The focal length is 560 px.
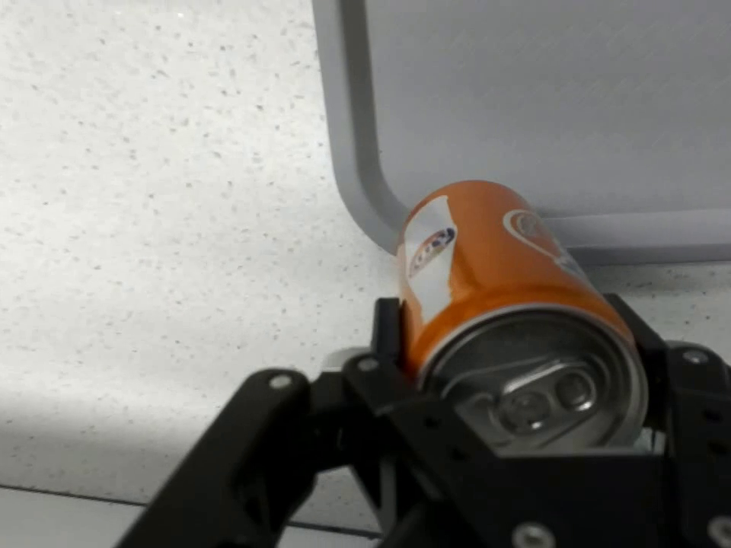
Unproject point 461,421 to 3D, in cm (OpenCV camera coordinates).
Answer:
(1.6, 2.5, 9.4)

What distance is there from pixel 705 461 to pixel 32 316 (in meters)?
0.35

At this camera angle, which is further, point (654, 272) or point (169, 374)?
point (169, 374)

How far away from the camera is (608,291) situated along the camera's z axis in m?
0.29

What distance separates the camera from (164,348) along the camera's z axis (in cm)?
33.1

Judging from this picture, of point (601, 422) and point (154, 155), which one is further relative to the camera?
point (154, 155)

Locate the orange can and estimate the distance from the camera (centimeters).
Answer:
(488,266), 14.0 centimeters

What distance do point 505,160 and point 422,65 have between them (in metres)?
0.06

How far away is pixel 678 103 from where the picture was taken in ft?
0.79

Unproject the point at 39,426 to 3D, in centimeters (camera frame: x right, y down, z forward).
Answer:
(-20.7, 9.7, 36.8)

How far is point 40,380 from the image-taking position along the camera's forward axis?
0.35 m

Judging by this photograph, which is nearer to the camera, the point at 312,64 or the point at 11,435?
the point at 312,64

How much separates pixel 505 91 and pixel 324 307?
14.6 centimetres

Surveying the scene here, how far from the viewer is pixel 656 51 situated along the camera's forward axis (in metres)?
0.23

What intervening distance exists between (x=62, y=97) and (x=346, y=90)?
0.460 feet

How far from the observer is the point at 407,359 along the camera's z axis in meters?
0.14

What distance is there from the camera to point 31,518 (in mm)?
383

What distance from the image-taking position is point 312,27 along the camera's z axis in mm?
246
